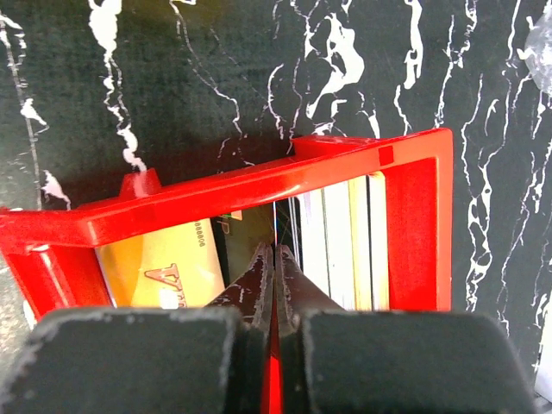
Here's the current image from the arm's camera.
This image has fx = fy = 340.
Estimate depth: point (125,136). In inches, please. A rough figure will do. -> The depth is 6 in.
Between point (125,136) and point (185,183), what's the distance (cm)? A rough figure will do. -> It's about 4 cm.
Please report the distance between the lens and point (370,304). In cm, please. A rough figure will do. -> Looks like 18 cm.
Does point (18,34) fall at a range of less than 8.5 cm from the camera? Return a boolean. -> false
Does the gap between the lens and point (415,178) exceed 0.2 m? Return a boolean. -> false
